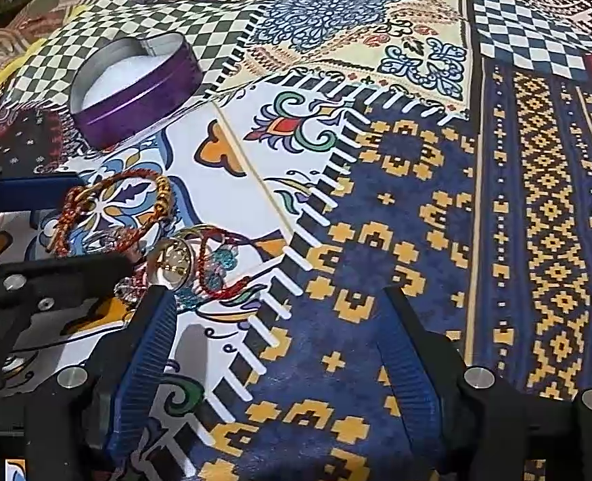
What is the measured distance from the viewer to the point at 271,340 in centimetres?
13.1

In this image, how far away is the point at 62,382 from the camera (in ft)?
0.228

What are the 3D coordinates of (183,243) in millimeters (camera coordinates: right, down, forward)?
(-45, 2, 163)

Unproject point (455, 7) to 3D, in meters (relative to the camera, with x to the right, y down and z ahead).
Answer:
(0.135, -0.187, 0.287)

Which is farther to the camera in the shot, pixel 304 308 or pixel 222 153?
pixel 222 153

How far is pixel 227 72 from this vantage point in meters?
0.283

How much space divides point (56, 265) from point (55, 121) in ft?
0.750

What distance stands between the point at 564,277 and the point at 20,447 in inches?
6.93

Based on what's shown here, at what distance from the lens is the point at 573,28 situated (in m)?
0.283

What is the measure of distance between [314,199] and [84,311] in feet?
0.334

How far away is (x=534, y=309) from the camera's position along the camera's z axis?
0.428 feet

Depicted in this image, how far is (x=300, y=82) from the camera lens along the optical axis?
0.218 metres

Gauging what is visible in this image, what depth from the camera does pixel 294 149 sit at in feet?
0.631

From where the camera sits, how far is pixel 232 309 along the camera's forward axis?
0.141 m

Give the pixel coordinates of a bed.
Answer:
(521, 124)

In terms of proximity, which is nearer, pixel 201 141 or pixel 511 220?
pixel 511 220

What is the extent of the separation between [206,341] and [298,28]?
250mm

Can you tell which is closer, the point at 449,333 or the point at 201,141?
the point at 449,333
